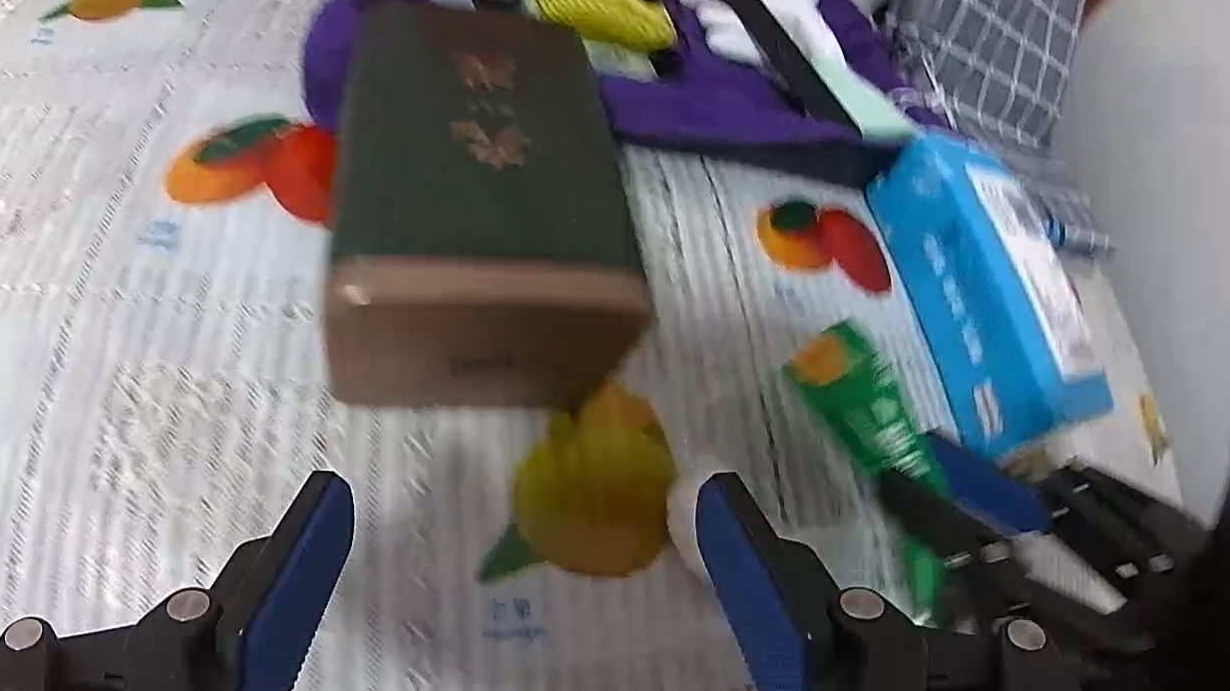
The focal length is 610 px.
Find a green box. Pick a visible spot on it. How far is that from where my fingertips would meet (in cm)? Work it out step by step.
Where the fingertips would meet: pixel (525, 483), depth: about 13.1 cm
Green box: pixel (478, 161), depth: about 15.3 cm
Forward = object depth - fingertip depth = 15.3 - 13.1 = 2.2 cm
Right of the fingertips: about -1.2 cm
Down from the fingertips: about -7.6 cm
Distance = sqrt(forward^2 + right^2 + down^2) = sqrt(2.2^2 + (-1.2)^2 + (-7.6)^2) = 8.0 cm
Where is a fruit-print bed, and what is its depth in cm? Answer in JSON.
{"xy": [39, 270], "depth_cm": 16.9}
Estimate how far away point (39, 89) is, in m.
0.207
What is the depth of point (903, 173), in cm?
26.1
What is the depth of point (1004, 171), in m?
0.255
